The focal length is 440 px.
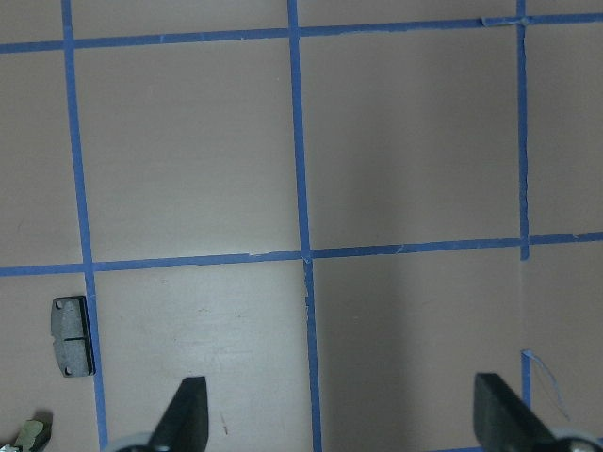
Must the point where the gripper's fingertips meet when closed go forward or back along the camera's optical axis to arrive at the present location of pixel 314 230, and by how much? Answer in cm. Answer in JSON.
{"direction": "forward", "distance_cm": 32.0}

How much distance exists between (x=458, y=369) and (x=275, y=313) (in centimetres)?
21.7

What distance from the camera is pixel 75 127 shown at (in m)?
0.468

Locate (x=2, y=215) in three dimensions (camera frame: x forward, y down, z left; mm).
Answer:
(473, -11, 330)

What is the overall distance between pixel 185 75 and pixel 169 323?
271mm

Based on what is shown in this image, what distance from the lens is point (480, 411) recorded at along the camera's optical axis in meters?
0.140

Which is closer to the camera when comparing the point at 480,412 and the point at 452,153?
the point at 480,412

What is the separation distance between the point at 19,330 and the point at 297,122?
1.257ft

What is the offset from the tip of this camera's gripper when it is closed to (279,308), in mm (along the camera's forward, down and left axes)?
(325, 34, 41)

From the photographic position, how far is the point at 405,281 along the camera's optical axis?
1.595 feet

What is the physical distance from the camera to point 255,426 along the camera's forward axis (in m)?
0.494

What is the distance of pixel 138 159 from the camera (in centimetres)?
47.2

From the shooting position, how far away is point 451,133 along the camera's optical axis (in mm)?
476

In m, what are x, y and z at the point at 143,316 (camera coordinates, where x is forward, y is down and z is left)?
(0.483, 0.102, 0.180)

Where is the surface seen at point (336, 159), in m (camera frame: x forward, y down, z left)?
(0.476, -0.072, -0.034)

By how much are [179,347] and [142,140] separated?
23.2 cm

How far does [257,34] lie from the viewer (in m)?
0.465

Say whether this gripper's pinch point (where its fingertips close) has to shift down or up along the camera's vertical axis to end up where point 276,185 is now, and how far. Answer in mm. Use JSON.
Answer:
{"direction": "up", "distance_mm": 101}

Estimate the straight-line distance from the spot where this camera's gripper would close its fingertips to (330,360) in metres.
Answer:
0.344

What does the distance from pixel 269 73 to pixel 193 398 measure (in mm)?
401

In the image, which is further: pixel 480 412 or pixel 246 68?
pixel 246 68

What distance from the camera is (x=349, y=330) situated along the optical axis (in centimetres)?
48.9

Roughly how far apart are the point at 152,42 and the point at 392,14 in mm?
258

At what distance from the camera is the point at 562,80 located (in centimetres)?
47.4
